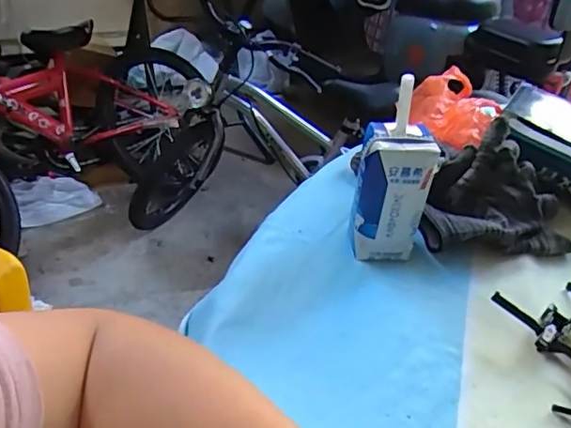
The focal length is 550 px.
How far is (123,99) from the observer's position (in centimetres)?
198.0

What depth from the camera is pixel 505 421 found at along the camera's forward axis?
0.326 metres

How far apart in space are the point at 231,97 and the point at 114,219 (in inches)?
24.49

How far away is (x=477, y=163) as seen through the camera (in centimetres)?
46.5

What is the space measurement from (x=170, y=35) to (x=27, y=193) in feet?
4.262

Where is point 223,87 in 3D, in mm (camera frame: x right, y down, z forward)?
(-171, -345, 1502)

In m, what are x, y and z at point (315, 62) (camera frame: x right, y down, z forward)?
(0.069, -0.355, 1.285)

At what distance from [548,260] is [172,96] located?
2.307m

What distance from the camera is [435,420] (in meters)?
0.323

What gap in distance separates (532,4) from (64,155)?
216.0cm

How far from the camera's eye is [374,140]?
392 millimetres

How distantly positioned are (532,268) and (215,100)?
1.194 meters

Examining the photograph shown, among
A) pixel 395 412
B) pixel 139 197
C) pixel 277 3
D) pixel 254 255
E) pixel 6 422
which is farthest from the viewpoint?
pixel 277 3

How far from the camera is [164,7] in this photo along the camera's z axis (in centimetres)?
232.4

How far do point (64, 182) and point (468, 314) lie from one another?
5.661ft

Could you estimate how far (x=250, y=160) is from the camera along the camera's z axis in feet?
7.613

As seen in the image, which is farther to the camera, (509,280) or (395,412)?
(509,280)

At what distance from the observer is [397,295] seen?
0.406 m

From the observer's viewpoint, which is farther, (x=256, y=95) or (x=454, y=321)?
(x=256, y=95)

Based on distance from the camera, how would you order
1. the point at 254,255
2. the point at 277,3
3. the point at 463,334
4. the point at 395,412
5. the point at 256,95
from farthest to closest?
the point at 277,3 → the point at 256,95 → the point at 254,255 → the point at 463,334 → the point at 395,412

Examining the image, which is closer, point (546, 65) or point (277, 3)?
point (546, 65)

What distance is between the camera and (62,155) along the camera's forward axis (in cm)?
178.0

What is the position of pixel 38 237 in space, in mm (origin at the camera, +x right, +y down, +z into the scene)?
(-799, 77, 1770)
